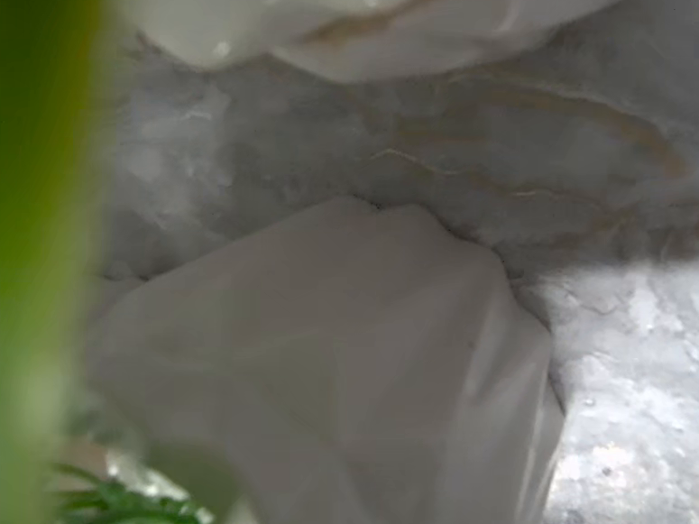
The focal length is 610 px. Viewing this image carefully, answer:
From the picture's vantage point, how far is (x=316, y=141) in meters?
0.14

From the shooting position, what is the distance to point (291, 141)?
0.480 ft

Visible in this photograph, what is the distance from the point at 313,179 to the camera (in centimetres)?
14.6

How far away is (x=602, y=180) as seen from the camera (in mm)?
113

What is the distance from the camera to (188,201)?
169 millimetres

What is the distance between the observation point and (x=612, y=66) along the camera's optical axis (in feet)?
0.35

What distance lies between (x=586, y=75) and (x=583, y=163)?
0.052 ft

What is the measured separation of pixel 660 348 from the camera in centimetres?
11.6

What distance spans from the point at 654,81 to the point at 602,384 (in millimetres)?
59

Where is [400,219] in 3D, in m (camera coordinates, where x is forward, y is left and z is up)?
(0.129, -0.012, 0.009)

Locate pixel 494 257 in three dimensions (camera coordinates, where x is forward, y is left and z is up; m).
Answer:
(0.127, -0.032, 0.001)

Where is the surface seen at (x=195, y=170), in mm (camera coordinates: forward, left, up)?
(165, 39, 22)

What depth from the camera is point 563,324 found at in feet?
0.41

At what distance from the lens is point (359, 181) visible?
0.459 ft

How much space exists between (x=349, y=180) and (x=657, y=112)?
0.223 feet

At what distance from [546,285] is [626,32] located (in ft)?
0.16
